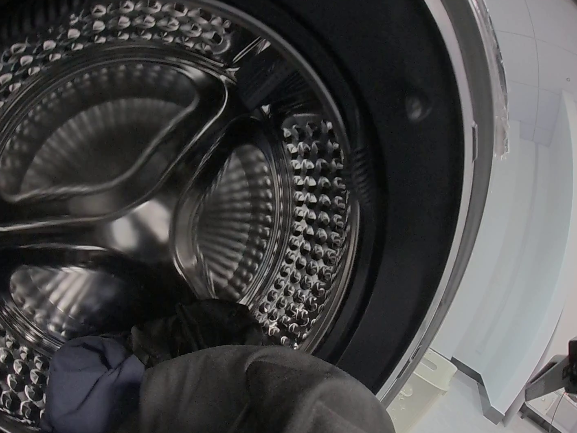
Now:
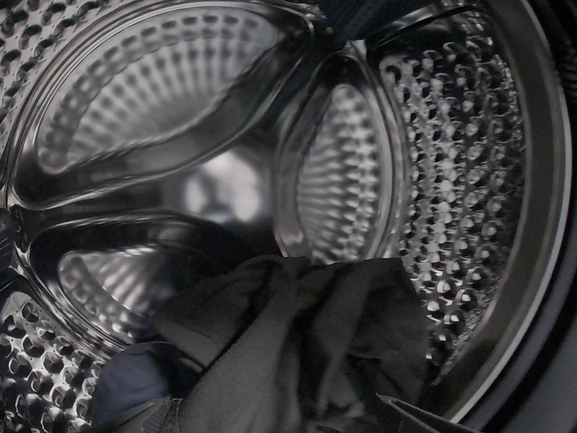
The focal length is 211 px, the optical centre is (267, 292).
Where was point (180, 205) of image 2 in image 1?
[105, 238]
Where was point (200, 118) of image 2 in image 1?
[123, 174]
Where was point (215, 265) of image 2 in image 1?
[129, 282]
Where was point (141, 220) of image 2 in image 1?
[75, 248]
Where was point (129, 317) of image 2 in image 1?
[61, 320]
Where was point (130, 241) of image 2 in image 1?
[65, 262]
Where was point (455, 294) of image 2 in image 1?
[314, 308]
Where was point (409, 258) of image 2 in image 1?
[286, 278]
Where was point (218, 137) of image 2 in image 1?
[135, 191]
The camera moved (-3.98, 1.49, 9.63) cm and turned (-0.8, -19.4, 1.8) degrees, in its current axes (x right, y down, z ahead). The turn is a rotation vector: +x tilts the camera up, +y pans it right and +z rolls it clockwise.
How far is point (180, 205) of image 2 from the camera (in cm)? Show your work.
In image 1: (105, 238)
Lens distortion: too large to triangulate
Estimated depth: about 18.1 cm
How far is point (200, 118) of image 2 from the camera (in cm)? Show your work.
In image 1: (123, 174)
Lens distortion: too large to triangulate
Estimated depth: about 14.9 cm
